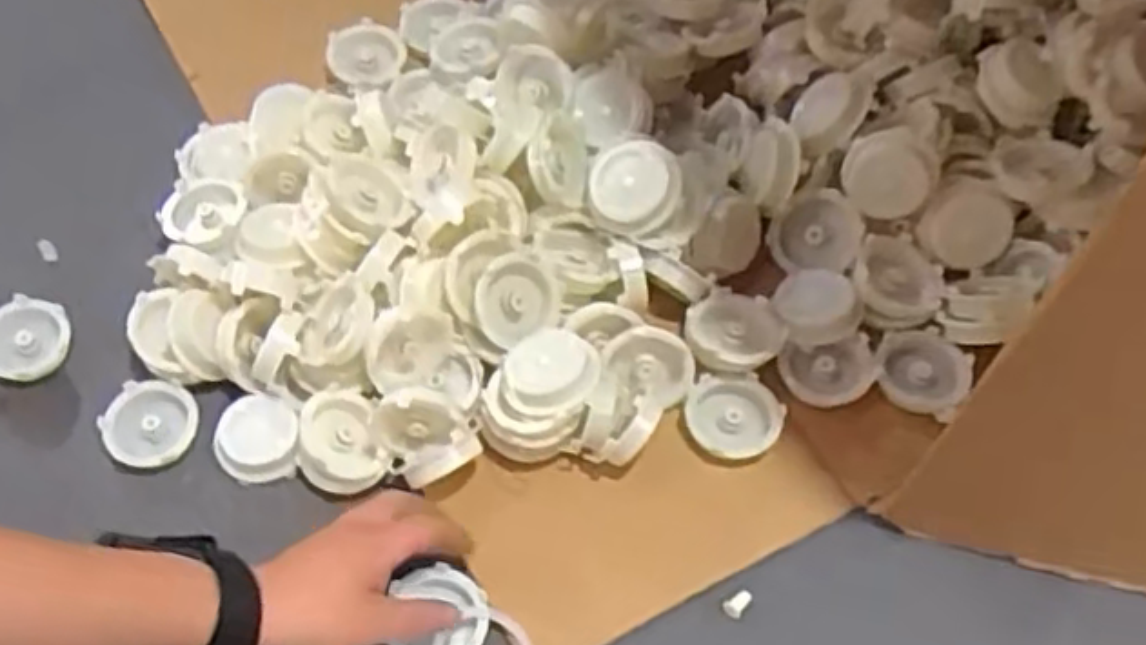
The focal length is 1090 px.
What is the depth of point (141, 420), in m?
0.668
